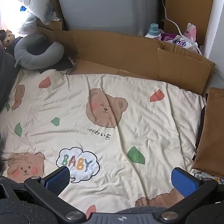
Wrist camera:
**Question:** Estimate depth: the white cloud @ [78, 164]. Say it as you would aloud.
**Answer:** five hundred ninety-nine millimetres

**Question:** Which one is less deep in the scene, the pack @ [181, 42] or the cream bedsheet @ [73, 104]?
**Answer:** the pack

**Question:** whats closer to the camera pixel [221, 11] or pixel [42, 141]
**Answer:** pixel [221, 11]

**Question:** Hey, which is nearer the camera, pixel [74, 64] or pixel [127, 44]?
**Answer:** pixel [127, 44]

